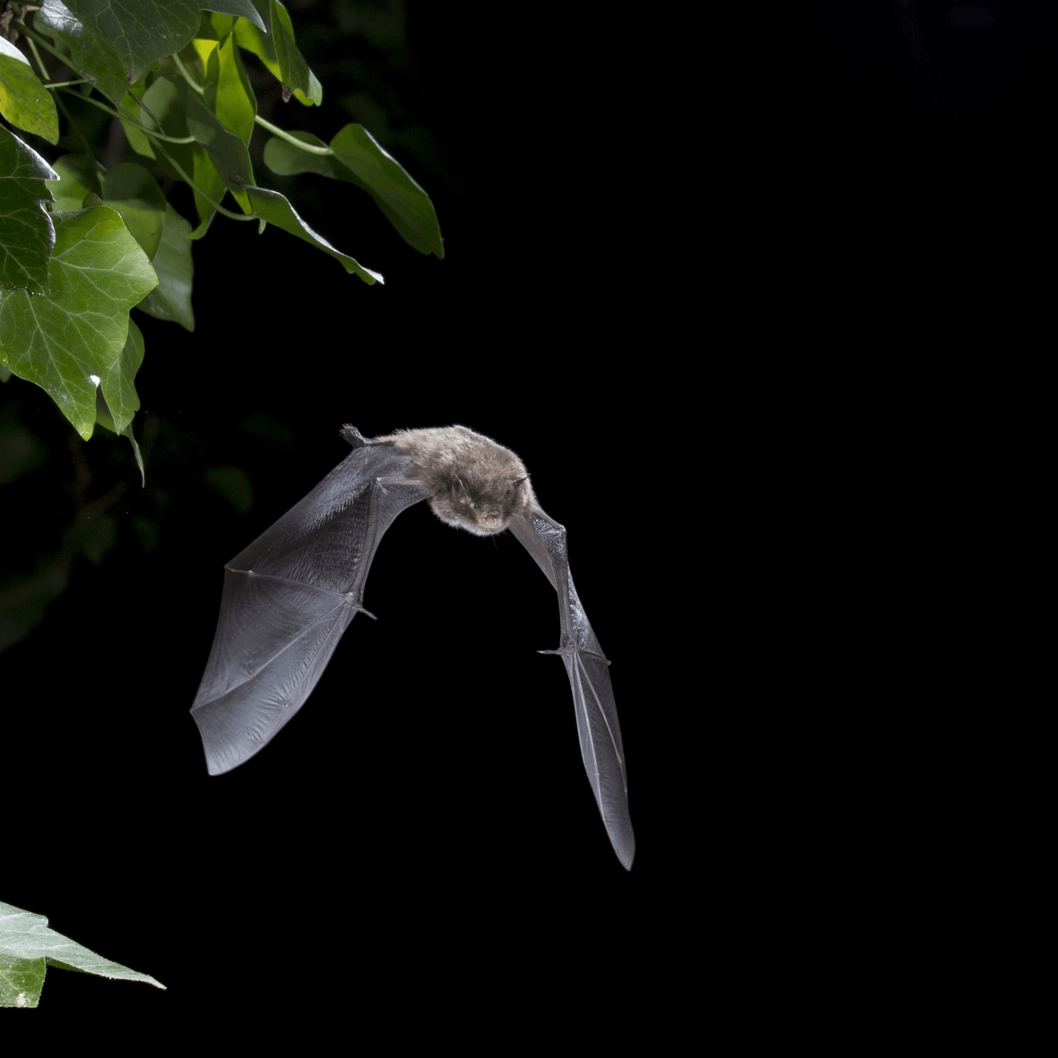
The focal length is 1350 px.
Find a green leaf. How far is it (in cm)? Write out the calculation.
Position in the image: (368, 178)
Edge pixels: (273, 137), (440, 228)
Size in the image = √((440 − 273)² + (228 − 137)²) = 190 px
Actual size ≈ 5.0 cm
Distance = focal length × actual size ÷ size in the image = 1350 × 5.0 ÷ 190 = 35.5 cm
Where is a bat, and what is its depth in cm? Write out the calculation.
Position in the image: (331, 584)
Edge pixels: (223, 590), (579, 600)
Size in the image = √((579 − 223)² + (600 − 590)²) = 356 px
Actual size ≈ 10.3 cm
Distance = focal length × actual size ÷ size in the image = 1350 × 10.3 ÷ 356 = 39.1 cm
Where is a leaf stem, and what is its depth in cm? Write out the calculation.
Position in the image: (133, 121)
Edge pixels: (48, 85), (197, 142)
Size in the image = √((197 − 48)² + (142 − 85)²) = 160 px
Actual size ≈ 3.8 cm
Distance = focal length × actual size ÷ size in the image = 1350 × 3.8 ÷ 160 = 32.1 cm
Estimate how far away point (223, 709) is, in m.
0.379
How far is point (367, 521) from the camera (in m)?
0.390
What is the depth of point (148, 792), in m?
0.450
